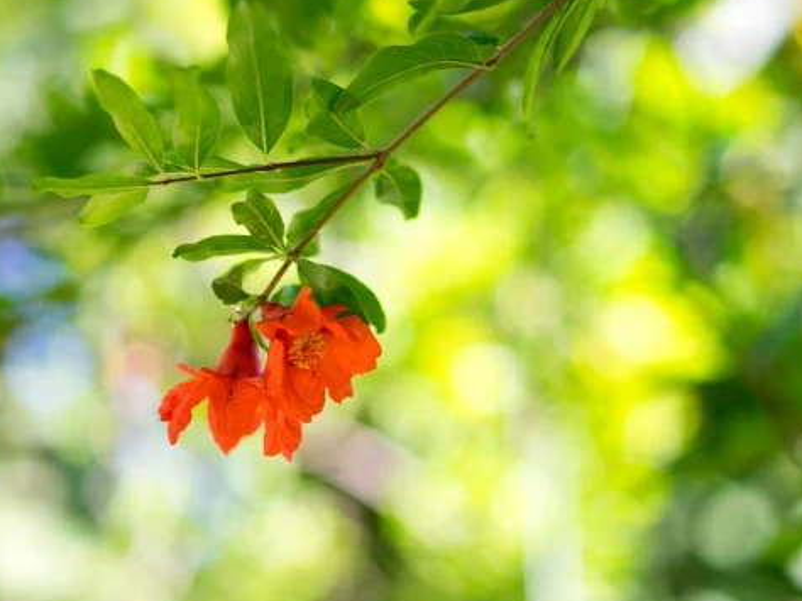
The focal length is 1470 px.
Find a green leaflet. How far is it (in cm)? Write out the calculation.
Pixel: (258, 77)
Edges: (246, 2), (269, 149)
Span in pixels = √((269 - 246)² + (149 - 2)²) = 149 px
True span ≈ 3.8 cm
Distance from the camera = focal length · true span / span in pixels = 1470 · 3.8 / 149 = 37.5 cm
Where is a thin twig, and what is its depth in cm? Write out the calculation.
Pixel: (269, 168)
Edges: (146, 185), (376, 154)
Span in pixels = √((376 - 146)² + (185 - 154)²) = 232 px
True span ≈ 6.2 cm
Distance from the camera = focal length · true span / span in pixels = 1470 · 6.2 / 232 = 39.3 cm
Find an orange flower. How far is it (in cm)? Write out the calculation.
Pixel: (312, 359)
Edges: (274, 442), (337, 303)
Span in pixels = √((337 - 274)² + (442 - 303)²) = 153 px
True span ≈ 4.3 cm
Distance from the camera = focal length · true span / span in pixels = 1470 · 4.3 / 153 = 41.3 cm
